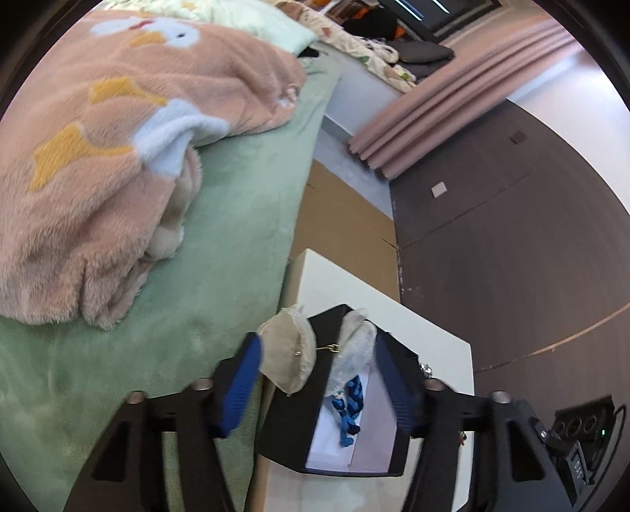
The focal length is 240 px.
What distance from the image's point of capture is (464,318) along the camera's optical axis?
80.8 cm

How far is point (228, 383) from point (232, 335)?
10.0 cm

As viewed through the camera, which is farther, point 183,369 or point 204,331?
point 204,331

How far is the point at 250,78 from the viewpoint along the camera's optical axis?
241mm

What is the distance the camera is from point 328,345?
0.149 meters

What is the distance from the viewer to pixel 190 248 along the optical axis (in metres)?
0.172

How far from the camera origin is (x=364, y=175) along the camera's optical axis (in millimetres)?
1487

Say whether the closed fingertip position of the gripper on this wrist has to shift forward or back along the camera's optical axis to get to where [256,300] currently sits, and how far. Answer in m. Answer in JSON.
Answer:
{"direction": "forward", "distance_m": 0.066}

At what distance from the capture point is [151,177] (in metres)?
0.119

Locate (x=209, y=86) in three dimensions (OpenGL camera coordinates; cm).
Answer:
(-10.7, 18.8, -17.0)

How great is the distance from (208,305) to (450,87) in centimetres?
155.6

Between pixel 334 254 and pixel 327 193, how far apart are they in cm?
34.4

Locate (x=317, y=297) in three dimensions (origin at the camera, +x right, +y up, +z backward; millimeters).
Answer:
(1, -23, -236)

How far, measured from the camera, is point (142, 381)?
113 mm

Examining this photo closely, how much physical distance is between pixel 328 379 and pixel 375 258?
1.063m

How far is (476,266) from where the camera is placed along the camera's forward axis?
33.48 inches

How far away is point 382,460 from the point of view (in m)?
0.155

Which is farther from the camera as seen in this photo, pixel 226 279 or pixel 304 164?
pixel 304 164

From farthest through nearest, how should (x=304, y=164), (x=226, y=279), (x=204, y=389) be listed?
(x=304, y=164), (x=226, y=279), (x=204, y=389)

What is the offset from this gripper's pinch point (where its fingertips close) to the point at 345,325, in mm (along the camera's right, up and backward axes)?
(19, 1, -25)

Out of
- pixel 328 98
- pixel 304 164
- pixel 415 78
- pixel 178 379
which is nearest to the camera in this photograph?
pixel 178 379

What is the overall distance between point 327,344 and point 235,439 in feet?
0.321

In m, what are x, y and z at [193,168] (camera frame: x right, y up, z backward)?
(-0.097, 0.083, -0.161)

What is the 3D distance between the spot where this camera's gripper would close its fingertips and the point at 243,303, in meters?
0.081

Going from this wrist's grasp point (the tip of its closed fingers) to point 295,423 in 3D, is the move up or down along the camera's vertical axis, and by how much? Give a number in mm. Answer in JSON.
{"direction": "down", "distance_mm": 53}

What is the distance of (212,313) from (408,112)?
1.493 metres

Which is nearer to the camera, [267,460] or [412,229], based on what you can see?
[267,460]
